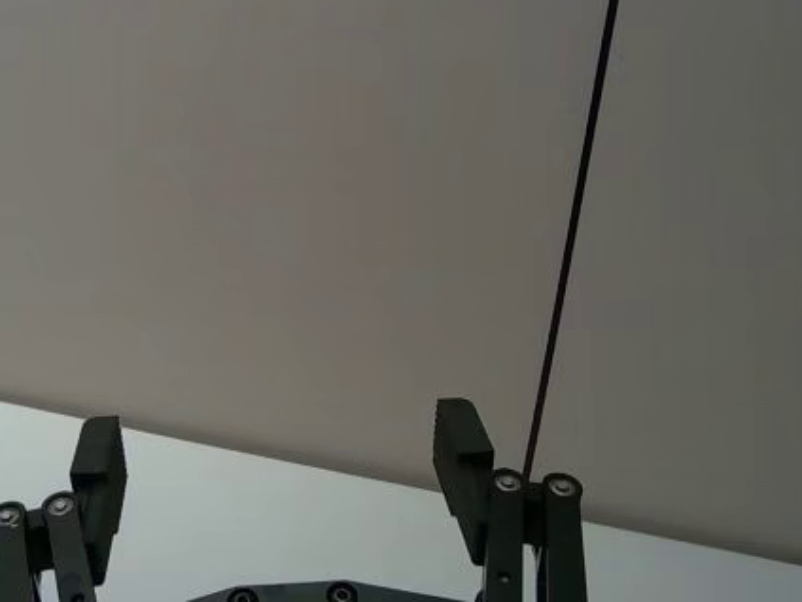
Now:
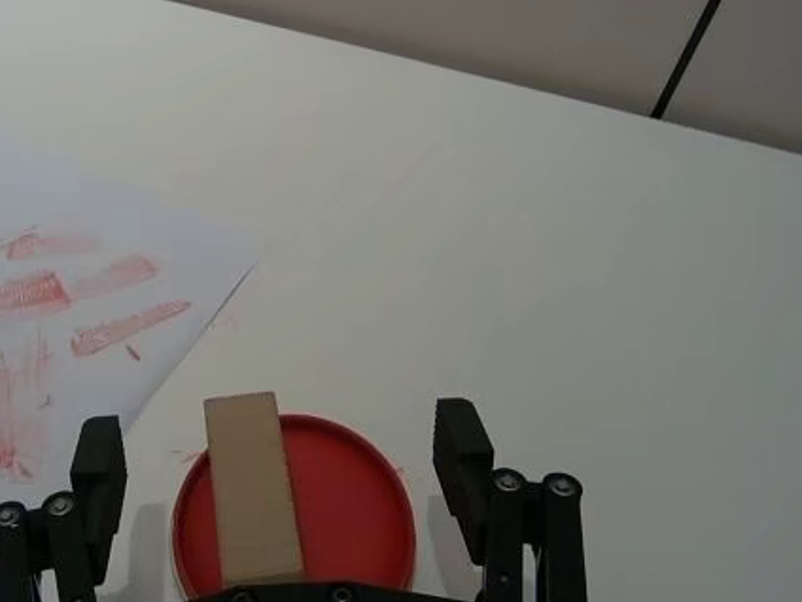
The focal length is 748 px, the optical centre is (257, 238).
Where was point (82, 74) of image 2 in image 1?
hidden
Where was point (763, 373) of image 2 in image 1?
out of view
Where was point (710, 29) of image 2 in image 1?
[537, 446]
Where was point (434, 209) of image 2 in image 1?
out of view
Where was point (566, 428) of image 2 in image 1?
out of view
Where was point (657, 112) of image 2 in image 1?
hidden
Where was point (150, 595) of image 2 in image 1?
out of view
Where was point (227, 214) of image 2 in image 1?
out of view
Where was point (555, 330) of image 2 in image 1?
out of view
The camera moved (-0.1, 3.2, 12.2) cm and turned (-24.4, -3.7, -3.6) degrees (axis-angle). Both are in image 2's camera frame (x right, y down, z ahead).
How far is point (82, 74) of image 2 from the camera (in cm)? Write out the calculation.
Same point in image 1: hidden, so can't triangulate
Estimated depth ≈ 35.0 cm
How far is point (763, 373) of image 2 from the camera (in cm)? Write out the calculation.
Same point in image 1: out of view, so can't triangulate
Estimated depth ≈ 24.7 cm
